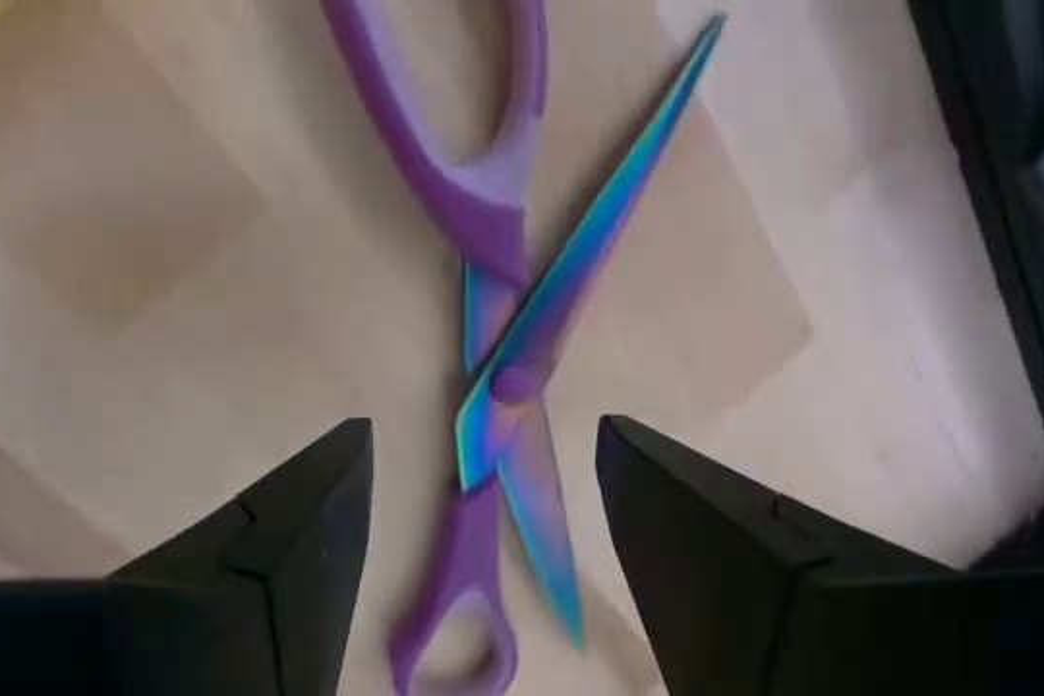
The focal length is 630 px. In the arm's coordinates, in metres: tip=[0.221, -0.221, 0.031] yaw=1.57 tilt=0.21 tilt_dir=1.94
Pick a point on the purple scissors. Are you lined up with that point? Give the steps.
Purple scissors: pixel (517, 321)
Spot straight below the gripper: (450, 375)
Gap right in the image ≈ 0.014 m
Gap up in the image ≈ 0.013 m
Image right, in the arm's axes = (cos(yaw), sin(yaw)) = (cos(1.57), sin(1.57)) = (0.001, 1.000)
Image up, in the arm's axes = (-sin(yaw), cos(yaw)) = (-1.000, 0.001)
Move = gap right × image right + gap up × image up = 0.014 × (0.001, 1.000) + 0.013 × (-1.000, 0.001) = (-0.013, 0.014) m
New position = tip + move = (0.221, -0.221) + (-0.013, 0.014) = (0.208, -0.207) m
Length of the move = √((-0.013)² + 0.014²) = 0.019 m
Lined up (within 0.02 m)? 0.019 < 0.02, so yes
